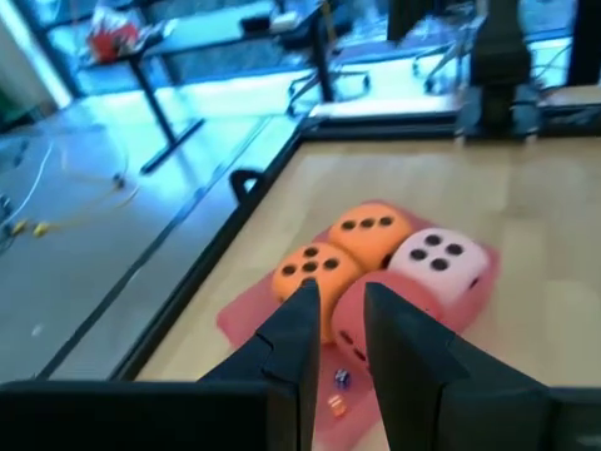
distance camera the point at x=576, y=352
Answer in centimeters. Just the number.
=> 38.5
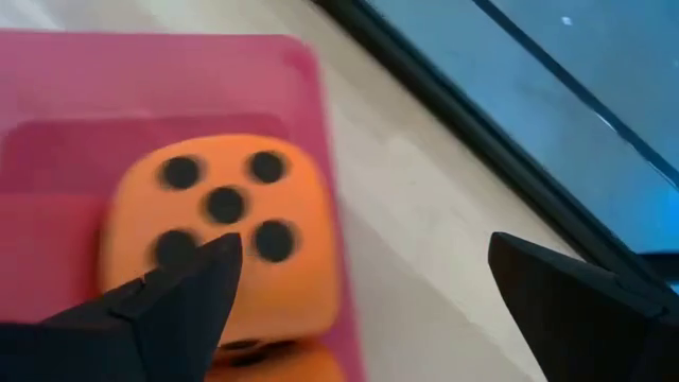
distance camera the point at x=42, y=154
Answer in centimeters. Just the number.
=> 19.7
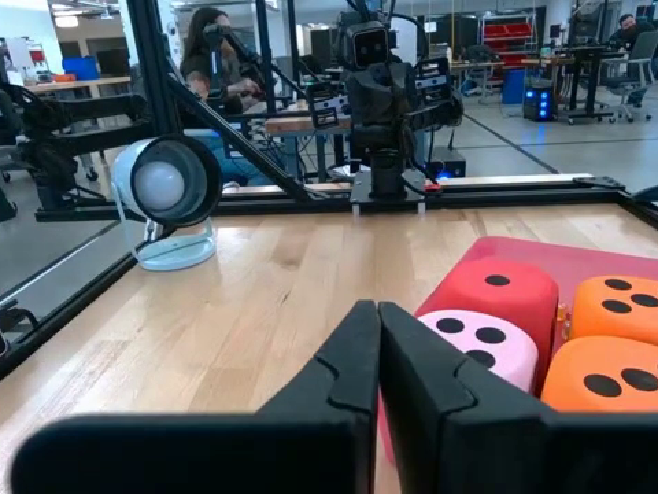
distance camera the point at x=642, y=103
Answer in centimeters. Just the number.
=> 500.1
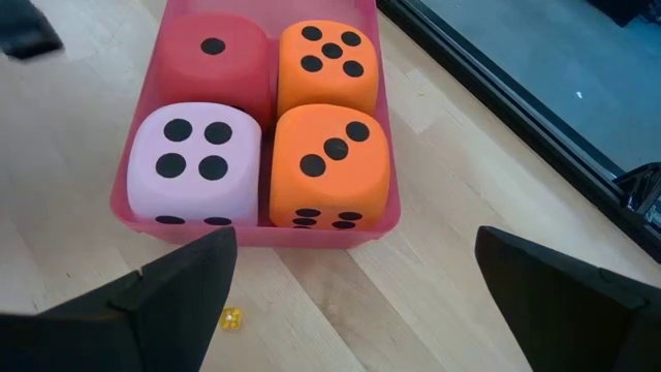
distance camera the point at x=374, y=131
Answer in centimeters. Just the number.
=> 23.7
